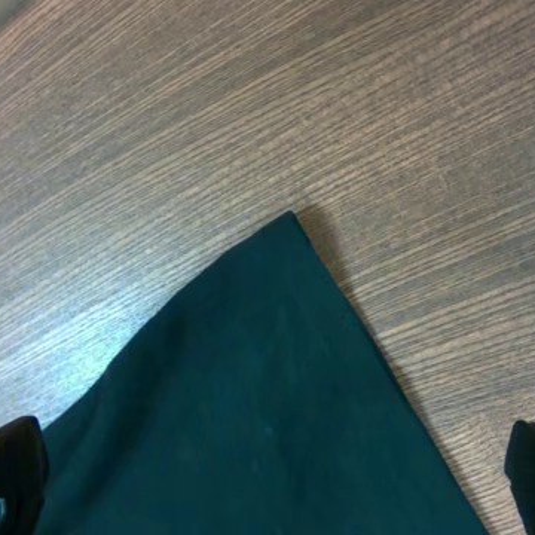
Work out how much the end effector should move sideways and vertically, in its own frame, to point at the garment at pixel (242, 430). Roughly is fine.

In the gripper frame, pointing the fingers straight at the garment at pixel (242, 430) calls for a shift of 2 centimeters to the left and 9 centimeters down.

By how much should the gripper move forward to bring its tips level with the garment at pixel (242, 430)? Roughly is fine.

10 centimeters along the approach axis.

